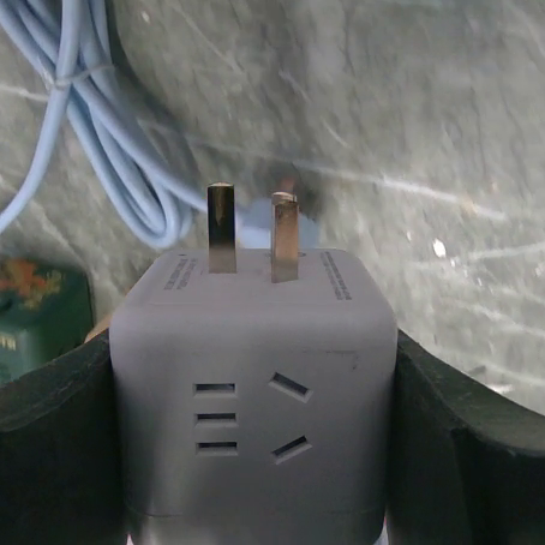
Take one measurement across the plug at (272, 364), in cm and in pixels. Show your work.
True size: about 5.5 cm
Endpoints: (112, 364), (394, 364)
Size in the image = 394 - 112 = 282 px
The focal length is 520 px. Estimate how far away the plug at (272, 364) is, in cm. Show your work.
Distance from the camera = focal length * true size / size in the image = 520 * 5.5 / 282 = 10.1 cm
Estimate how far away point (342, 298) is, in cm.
10.7
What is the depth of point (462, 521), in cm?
6.4
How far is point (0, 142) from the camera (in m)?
0.281
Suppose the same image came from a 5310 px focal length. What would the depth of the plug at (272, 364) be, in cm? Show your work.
Distance from the camera = focal length * true size / size in the image = 5310 * 5.5 / 282 = 103.6 cm
